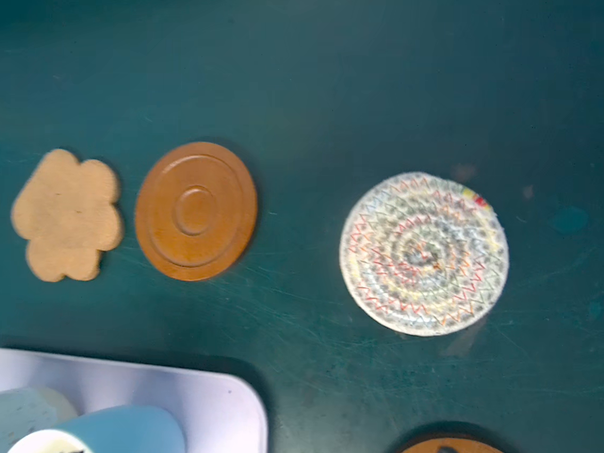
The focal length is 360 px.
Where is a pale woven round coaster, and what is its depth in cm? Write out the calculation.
Position in the image: (425, 247)
Opposite edges: (402, 332), (445, 180)
Apparent size = sqrt((445 - 402)^2 + (332 - 180)^2) = 158 px
Real size: about 10.3 cm
Distance from the camera = focal length * real size / apparent size = 360 * 10.3 / 158 = 23.5 cm
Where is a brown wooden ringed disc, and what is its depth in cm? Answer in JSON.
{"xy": [197, 194], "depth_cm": 30.3}
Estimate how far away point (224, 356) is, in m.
0.287
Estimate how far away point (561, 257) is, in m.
0.229
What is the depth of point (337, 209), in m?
0.273
